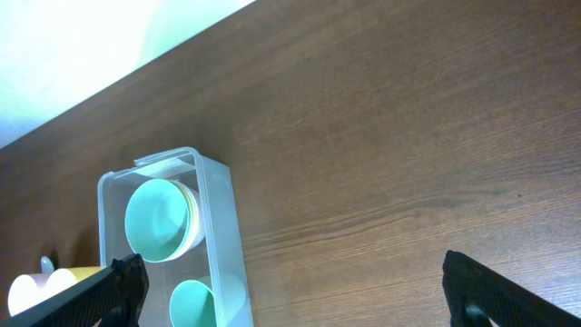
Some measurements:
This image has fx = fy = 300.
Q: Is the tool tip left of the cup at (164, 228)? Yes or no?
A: No.
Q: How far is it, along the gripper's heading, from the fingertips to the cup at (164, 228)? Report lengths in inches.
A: 12.4
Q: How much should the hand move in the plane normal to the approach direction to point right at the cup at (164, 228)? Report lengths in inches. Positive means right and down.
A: -7.9, 8.8
